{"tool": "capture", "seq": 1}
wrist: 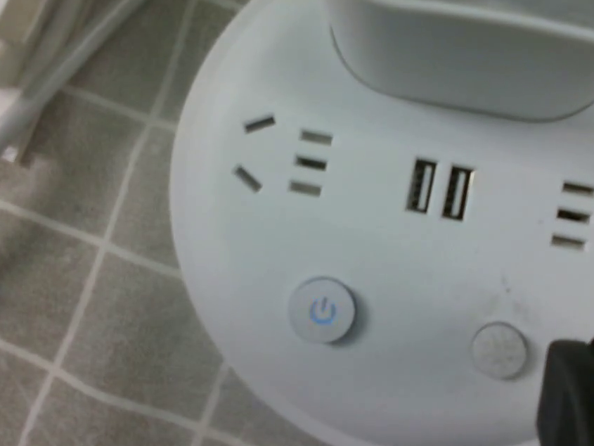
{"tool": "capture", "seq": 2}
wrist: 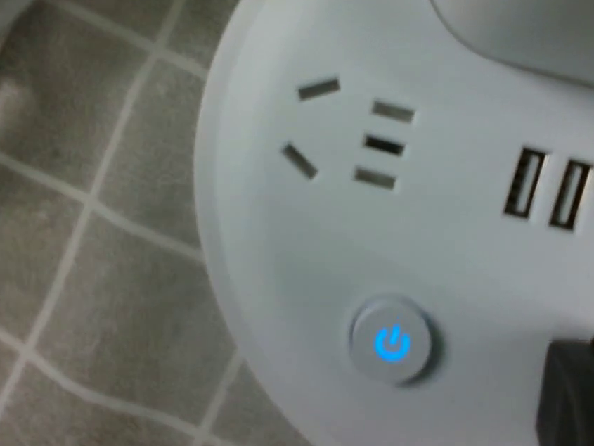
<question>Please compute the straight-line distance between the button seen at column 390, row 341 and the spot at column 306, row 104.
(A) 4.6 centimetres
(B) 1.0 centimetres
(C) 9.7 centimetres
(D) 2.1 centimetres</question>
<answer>(A) 4.6 centimetres</answer>
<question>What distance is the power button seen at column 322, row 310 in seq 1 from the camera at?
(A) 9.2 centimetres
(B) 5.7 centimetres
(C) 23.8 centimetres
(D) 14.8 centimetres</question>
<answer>(D) 14.8 centimetres</answer>
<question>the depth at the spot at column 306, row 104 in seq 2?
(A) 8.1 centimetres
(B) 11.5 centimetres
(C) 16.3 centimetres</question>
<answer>(B) 11.5 centimetres</answer>
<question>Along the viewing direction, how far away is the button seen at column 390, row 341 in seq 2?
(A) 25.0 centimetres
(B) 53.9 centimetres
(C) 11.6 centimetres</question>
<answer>(C) 11.6 centimetres</answer>
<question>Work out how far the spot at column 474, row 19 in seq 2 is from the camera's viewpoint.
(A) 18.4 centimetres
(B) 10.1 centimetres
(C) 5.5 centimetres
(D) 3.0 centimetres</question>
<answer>(B) 10.1 centimetres</answer>
